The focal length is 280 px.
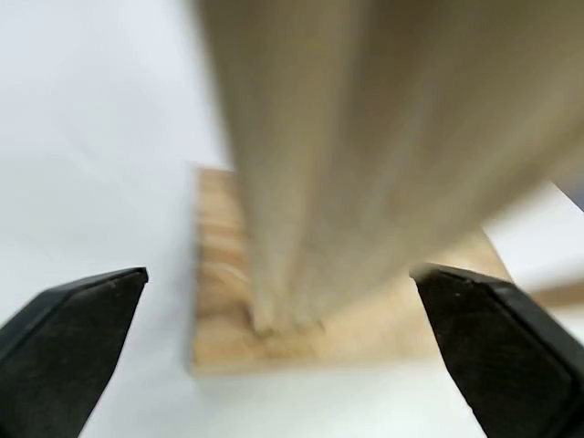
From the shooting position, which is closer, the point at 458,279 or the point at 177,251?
the point at 458,279

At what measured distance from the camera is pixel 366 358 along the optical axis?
0.175m

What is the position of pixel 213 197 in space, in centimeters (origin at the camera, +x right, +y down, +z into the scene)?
(-5.7, -3.6, 21.2)

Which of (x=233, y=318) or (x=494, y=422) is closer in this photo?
(x=494, y=422)

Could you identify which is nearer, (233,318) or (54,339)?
(54,339)

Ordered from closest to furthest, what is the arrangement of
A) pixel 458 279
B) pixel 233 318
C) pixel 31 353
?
pixel 31 353, pixel 458 279, pixel 233 318

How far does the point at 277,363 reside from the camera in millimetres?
163

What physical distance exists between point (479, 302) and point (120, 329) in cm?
10.0

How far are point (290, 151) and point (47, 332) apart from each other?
6.5 cm

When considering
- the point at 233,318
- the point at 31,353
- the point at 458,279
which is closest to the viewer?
the point at 31,353

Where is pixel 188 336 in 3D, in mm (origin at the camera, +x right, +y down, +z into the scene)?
(-57, 53, 161)

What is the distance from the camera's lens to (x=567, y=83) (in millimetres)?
55

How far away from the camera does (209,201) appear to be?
8.24 inches

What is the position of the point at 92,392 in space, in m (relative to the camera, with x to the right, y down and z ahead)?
(-0.051, 0.039, 0.072)

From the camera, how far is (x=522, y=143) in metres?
0.063

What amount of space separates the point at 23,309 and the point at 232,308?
116 millimetres

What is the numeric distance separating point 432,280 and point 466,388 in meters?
0.029

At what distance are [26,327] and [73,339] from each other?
11 millimetres

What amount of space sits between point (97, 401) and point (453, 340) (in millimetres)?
99

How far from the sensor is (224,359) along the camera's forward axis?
15.7 centimetres

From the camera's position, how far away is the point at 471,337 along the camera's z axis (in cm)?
7.1

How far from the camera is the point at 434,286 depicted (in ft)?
0.279

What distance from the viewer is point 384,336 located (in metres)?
0.184
